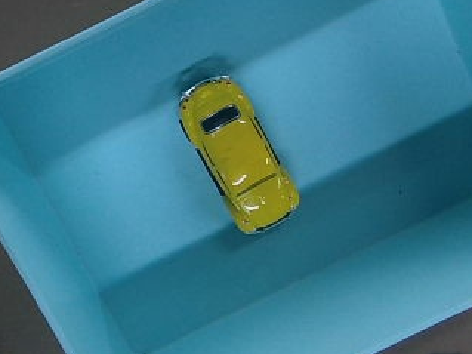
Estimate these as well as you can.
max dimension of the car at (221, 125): 11cm
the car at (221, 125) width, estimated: 4cm
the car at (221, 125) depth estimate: 44cm
